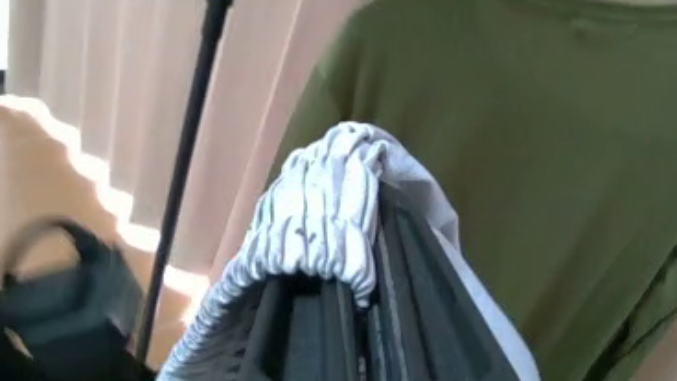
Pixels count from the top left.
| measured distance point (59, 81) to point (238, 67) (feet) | 2 |
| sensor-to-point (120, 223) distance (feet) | 5 |
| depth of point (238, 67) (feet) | 3 |
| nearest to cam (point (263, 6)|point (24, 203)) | point (263, 6) |
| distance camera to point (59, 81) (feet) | 5 |
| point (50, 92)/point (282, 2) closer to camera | point (282, 2) |
